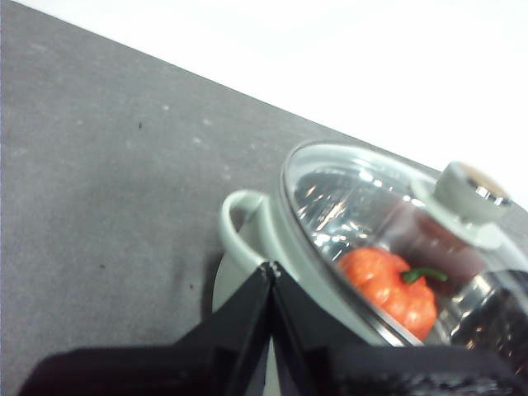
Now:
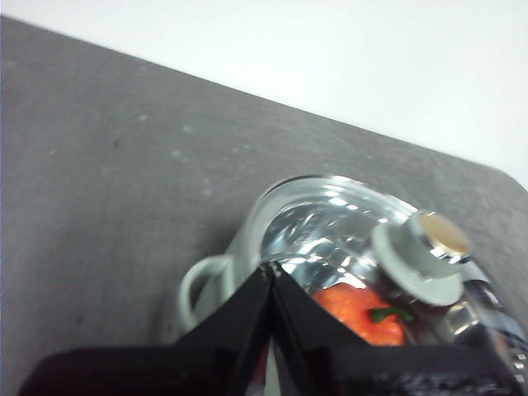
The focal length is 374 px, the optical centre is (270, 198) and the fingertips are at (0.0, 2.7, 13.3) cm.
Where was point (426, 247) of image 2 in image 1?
[471, 187]
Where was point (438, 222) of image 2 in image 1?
[476, 170]
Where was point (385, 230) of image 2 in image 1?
[423, 185]
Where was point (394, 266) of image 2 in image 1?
[438, 212]
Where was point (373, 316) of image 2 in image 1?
[406, 276]
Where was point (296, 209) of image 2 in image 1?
[318, 185]
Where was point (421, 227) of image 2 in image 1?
[462, 171]
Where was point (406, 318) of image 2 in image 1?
[440, 277]
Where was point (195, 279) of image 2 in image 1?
[234, 207]
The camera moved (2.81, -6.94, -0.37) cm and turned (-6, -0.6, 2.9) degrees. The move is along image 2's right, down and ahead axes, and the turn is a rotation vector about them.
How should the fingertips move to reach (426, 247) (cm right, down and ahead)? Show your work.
Match in image 1: (471, 187)
Lens distortion: small
Corrected for the turn = (471, 187) rotated by (6, 0.6, -2.9) degrees = (476, 137)
Disparity in y = 137 - 247 = -110 px
Pixels from centre = 137 - 198 = -61 px
Depth = (focal length · move down - pixels from centre · move ahead) / disparity = (374 · (-6.94) - (-61) · (-0.37)) / (-110) = (-2595.56 - 22.57) / (-110) = -2618.13 / (-110) = 23.8 cm
Right of the camera = (x - centre x) · depth / focal length = (426 - 270) · 23.8 / 374 = 9.9 cm
Down from the camera = (y - centre y) · depth / focal length = (247 - 198) · 23.8 / 374 = 3.1 cm
From the fingertips = (right, down, depth) - fingertips = (9.9, 3.1, 23.8) - (0.0, 2.7, 13.3) = (9.9, 0.4, 10.5) cm
Would the fingertips close on that exact spot? no
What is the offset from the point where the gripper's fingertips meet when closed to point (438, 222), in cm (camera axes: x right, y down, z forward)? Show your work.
Match in image 1: (476, 170)
Lens distortion: small
Corrected for the turn = (476, 170) rotated by (6, 0.6, -2.9) degrees = (482, 119)
Disparity in y = 119 - 222 = -103 px
Pixels from centre = 119 - 198 = -79 px
Depth = (focal length · move down - pixels from centre · move ahead) / disparity = (374 · (-6.94) - (-79) · (-0.37)) / (-103) = (-2595.56 - 29.23) / (-103) = -2624.79 / (-103) = 25.5 cm
Right of the camera = (x - centre x) · depth / focal length = (438 - 270) · 25.5 / 374 = 11.5 cm
Down from the camera = (y - centre y) · depth / focal length = (222 - 198) · 25.5 / 374 = 1.6 cm
From the fingertips = (right, down, depth) - fingertips = (11.5, 1.6, 25.5) - (0.0, 2.7, 13.3) = (11.5, -1.1, 12.2) cm
Would the fingertips close on that exact spot? no
